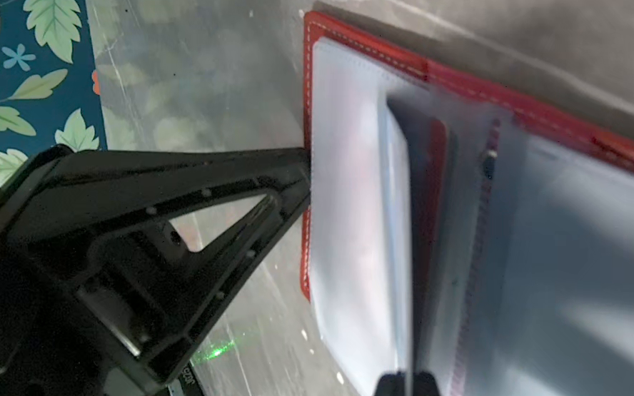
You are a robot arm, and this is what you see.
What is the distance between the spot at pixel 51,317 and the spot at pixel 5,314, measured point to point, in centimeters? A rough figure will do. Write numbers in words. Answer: two centimetres
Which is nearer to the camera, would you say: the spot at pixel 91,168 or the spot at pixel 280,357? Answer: the spot at pixel 91,168
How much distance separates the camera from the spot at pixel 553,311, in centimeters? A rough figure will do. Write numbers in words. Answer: nine centimetres
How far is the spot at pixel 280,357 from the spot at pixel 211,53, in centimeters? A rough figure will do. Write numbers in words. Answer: fourteen centimetres
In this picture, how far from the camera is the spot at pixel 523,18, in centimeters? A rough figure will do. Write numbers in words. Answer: eight centimetres
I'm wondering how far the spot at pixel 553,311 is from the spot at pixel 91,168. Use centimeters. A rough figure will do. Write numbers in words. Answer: fourteen centimetres
